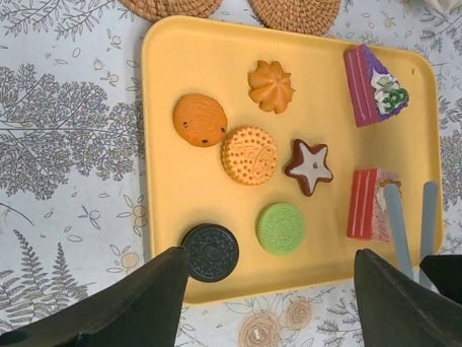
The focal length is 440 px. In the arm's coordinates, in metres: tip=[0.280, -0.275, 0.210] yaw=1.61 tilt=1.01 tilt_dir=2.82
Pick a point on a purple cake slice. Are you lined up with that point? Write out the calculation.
Purple cake slice: pixel (378, 94)
Spot straight below the gripper: (140, 234)
Error right in the picture ~ 0.197 m
Error up in the picture ~ 0.123 m
Picture right, in the arm's axes = (cos(yaw), sin(yaw)) = (cos(1.61), sin(1.61)) = (-0.039, 0.999)
Picture up, in the arm's axes = (-sin(yaw), cos(yaw)) = (-0.999, -0.039)
Move = error right * picture right + error up * picture up = 0.197 * (-0.039, 0.999) + 0.123 * (-0.999, -0.039) = (-0.131, 0.192) m
New position = tip + move = (0.280, -0.275) + (-0.131, 0.192) = (0.149, -0.083) m
Length of the move = sqrt((-0.131)**2 + 0.192**2) = 0.232 m
Lined up (within 0.02 m)? 0.232 >= 0.02, so no
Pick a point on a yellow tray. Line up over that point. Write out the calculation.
Yellow tray: pixel (202, 54)
Spot straight below the gripper: (140, 234)
Error right in the picture ~ 0.045 m
Error up in the picture ~ 0.143 m
Picture right, in the arm's axes = (cos(yaw), sin(yaw)) = (cos(1.61), sin(1.61)) = (-0.039, 0.999)
Picture up, in the arm's axes = (-sin(yaw), cos(yaw)) = (-0.999, -0.039)
Move = error right * picture right + error up * picture up = 0.045 * (-0.039, 0.999) + 0.143 * (-0.999, -0.039) = (-0.145, 0.039) m
New position = tip + move = (0.280, -0.275) + (-0.145, 0.039) = (0.135, -0.236) m
Length of the move = sqrt((-0.145)**2 + 0.039**2) = 0.150 m
Lined up already (within 0.02 m)? 0.150 >= 0.02, so no
